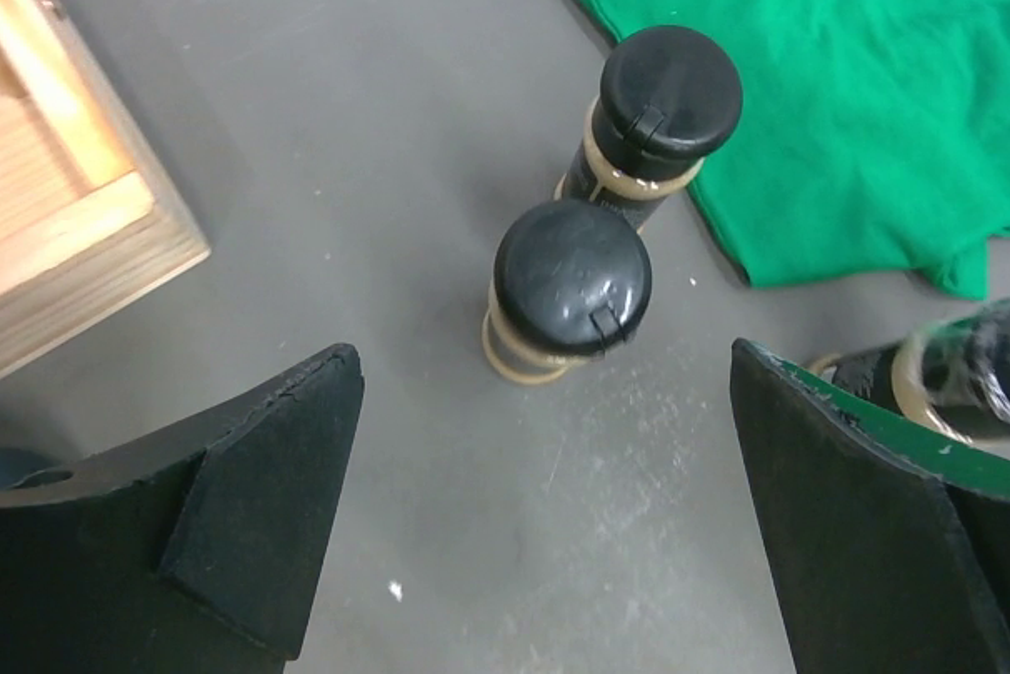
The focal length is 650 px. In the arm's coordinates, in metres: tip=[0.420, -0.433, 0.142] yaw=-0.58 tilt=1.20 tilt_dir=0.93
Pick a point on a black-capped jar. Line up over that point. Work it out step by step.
Black-capped jar: at (572, 272)
Spot straight below the gripper: (505, 414)
Error right in the picture ≈ 0.009 m
Error up in the picture ≈ 0.023 m
Picture right, in the arm's axes = (cos(yaw), sin(yaw)) = (cos(-0.58), sin(-0.58)) = (0.836, -0.548)
Picture up, in the arm's axes = (-sin(yaw), cos(yaw)) = (0.548, 0.836)
Move = error right × picture right + error up × picture up = 0.009 × (0.836, -0.548) + 0.023 × (0.548, 0.836) = (0.020, 0.014) m
Target = tip + move = (0.420, -0.433) + (0.020, 0.014) = (0.440, -0.419) m
Length of the move = √(0.020² + 0.014²) = 0.024 m
Lined up before the move (within 0.02 m)? 0.024 ≥ 0.02, so no
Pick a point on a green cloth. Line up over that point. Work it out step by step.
Green cloth: at (884, 7)
Spot straight below the gripper: (505, 414)
Error right in the picture ≈ 0.175 m
Error up in the picture ≈ 0.189 m
Picture right, in the arm's axes = (cos(yaw), sin(yaw)) = (cos(-0.58), sin(-0.58)) = (0.836, -0.548)
Picture up, in the arm's axes = (-sin(yaw), cos(yaw)) = (0.548, 0.836)
Move = error right × picture right + error up × picture up = 0.175 × (0.836, -0.548) + 0.189 × (0.548, 0.836) = (0.250, 0.062) m
Target = tip + move = (0.420, -0.433) + (0.250, 0.062) = (0.670, -0.371) m
Length of the move = √(0.250² + 0.062²) = 0.258 m
Lined up before the move (within 0.02 m)? 0.258 ≥ 0.02, so no
